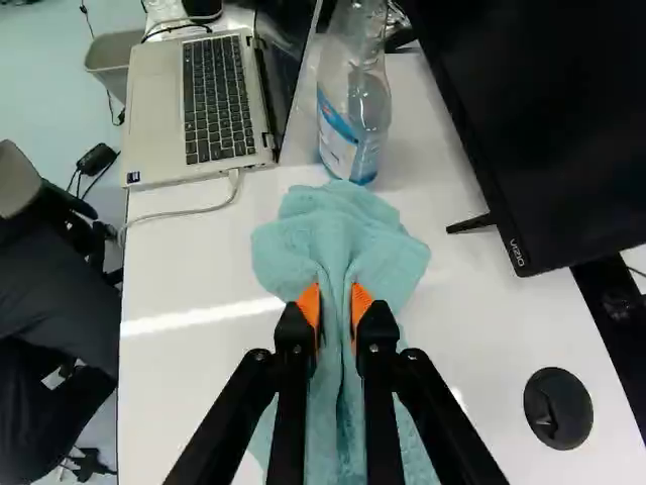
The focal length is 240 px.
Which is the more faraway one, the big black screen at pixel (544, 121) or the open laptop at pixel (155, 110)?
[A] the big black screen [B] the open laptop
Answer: B
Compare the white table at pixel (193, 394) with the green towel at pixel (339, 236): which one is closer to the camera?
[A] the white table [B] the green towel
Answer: B
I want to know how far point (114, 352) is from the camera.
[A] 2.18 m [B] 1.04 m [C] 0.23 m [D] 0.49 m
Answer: D
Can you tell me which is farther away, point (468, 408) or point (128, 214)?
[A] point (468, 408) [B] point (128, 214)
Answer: B
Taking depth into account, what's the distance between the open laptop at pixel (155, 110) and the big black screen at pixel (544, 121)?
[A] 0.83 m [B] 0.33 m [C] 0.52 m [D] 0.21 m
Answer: C
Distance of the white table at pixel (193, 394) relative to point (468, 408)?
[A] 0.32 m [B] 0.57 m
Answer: A
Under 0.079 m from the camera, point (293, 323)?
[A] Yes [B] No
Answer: B
